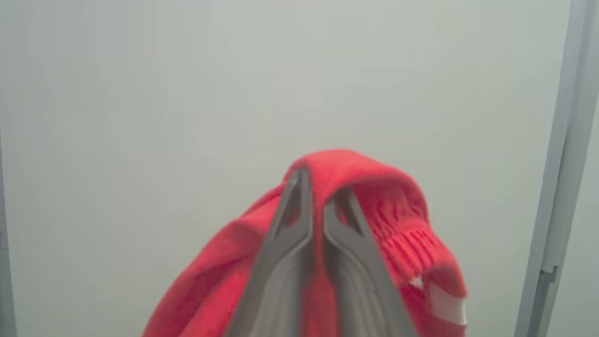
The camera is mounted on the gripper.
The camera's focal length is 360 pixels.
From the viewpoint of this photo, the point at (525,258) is 64.0 centimeters away.
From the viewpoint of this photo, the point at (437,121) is 59.6 centimeters away.
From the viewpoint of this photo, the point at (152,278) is 66.5 centimeters away.
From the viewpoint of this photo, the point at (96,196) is 63.8 centimeters away.
